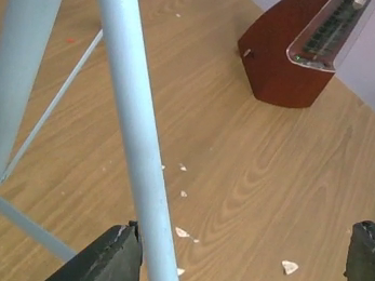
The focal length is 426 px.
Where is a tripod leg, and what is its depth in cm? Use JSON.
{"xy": [142, 158], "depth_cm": 15.7}
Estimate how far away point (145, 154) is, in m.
0.156
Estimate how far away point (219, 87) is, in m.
0.491
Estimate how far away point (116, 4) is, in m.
0.135
